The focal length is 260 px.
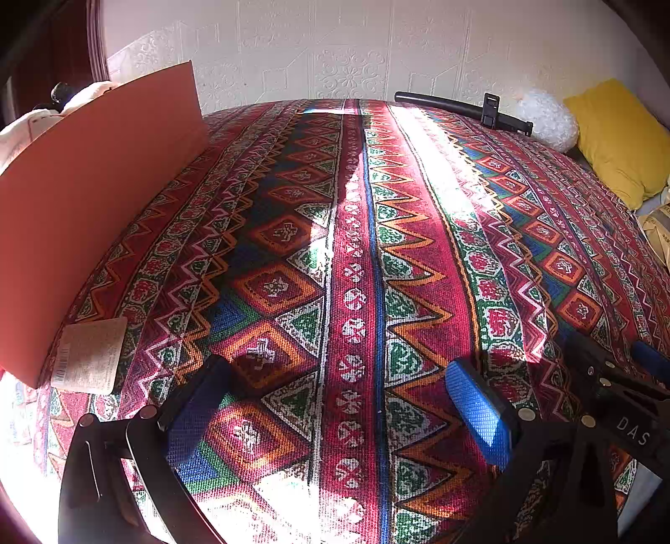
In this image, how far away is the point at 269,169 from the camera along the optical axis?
19.9 centimetres

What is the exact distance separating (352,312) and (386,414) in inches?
1.92

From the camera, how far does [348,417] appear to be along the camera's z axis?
8.8 centimetres

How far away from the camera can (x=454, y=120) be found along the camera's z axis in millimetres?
390

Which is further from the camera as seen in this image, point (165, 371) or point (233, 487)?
point (165, 371)

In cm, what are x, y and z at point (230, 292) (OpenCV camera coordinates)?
(-5.2, 0.6, 12.0)

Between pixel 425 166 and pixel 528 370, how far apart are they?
203mm

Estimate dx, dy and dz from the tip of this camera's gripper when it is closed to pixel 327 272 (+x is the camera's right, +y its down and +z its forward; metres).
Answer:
(-0.004, -0.039, 0.001)

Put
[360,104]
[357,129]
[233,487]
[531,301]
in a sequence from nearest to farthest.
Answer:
[233,487]
[531,301]
[357,129]
[360,104]

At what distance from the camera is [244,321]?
111mm

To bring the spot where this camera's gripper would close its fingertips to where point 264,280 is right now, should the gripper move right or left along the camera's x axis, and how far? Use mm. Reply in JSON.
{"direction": "left", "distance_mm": 35}

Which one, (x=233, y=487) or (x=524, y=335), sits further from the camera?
(x=524, y=335)

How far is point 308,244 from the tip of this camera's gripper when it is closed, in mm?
59

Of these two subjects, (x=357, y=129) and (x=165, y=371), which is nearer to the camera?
(x=165, y=371)

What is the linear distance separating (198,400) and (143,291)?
0.08 meters

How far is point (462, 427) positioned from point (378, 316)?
64mm

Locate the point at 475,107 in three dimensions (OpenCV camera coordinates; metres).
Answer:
(0.323, -0.399, 0.424)

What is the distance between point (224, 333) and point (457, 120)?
0.54 m

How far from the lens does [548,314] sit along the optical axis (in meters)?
0.12

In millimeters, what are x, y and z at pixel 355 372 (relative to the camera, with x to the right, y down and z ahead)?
(8, 37, 100)

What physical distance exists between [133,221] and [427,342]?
0.720ft

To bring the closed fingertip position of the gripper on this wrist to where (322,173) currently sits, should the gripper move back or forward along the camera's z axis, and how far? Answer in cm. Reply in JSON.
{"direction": "forward", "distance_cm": 6.7}

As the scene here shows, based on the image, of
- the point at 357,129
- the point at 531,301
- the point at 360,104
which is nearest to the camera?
the point at 531,301

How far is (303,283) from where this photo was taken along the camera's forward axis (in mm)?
126

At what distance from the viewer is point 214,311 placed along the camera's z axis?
0.11 meters

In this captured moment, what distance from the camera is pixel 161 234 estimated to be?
145 mm

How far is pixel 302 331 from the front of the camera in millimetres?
110
